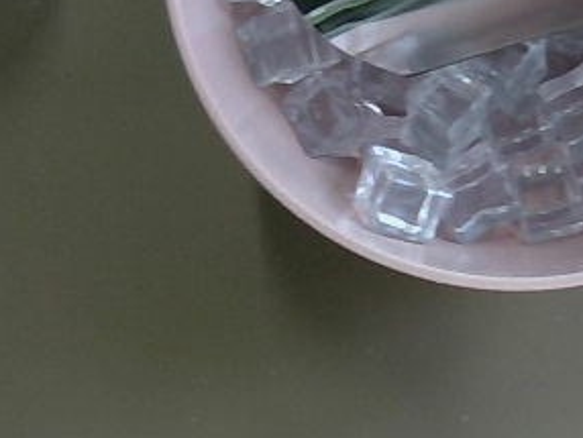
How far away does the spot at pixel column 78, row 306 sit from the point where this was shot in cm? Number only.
38.4
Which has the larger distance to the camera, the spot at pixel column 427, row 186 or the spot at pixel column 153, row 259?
spot at pixel column 153, row 259
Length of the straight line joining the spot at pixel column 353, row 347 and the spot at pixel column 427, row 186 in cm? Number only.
8.8
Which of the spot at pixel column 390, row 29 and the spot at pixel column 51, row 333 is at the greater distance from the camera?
spot at pixel column 51, row 333
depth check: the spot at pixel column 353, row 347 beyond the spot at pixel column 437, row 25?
yes
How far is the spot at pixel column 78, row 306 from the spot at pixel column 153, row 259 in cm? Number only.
3.6
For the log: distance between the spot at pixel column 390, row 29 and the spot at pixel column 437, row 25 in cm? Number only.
1.3
